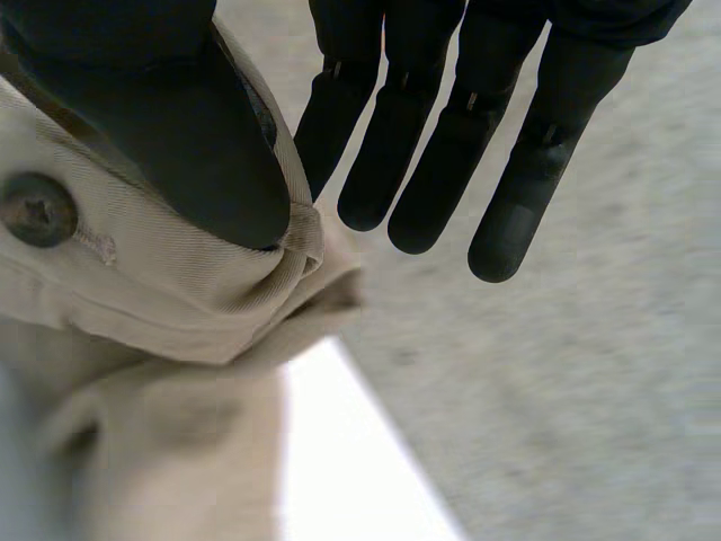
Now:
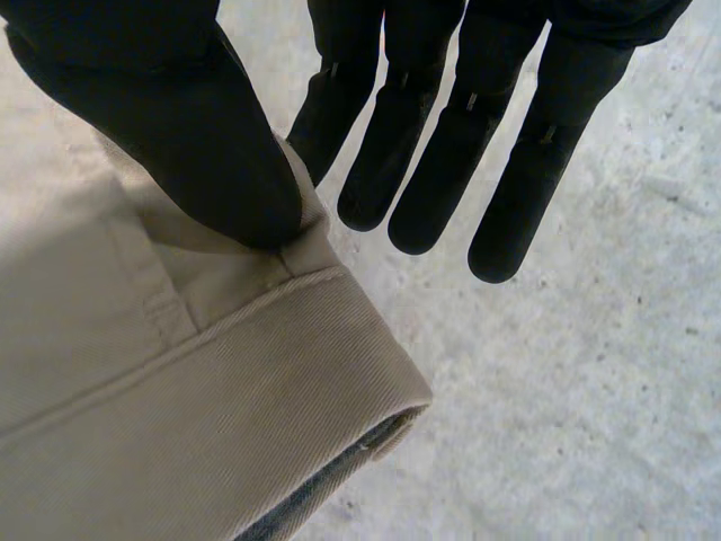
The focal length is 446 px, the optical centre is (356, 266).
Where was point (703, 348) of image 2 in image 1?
out of view
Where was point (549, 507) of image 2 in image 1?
[568, 409]
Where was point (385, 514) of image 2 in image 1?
[435, 370]
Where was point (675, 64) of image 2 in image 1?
out of view
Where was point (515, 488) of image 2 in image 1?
[546, 386]
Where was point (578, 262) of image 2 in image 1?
[682, 227]
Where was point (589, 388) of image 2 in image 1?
[643, 333]
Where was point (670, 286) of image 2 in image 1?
out of view
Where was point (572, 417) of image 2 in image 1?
[618, 350]
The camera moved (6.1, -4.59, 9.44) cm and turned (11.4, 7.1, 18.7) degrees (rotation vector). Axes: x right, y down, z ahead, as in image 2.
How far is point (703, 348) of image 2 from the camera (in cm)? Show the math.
In image 1: out of view, so can't triangulate
Depth ≈ 45.0 cm
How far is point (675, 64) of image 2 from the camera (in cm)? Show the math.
In image 1: out of view, so can't triangulate
Depth ≈ 49.6 cm
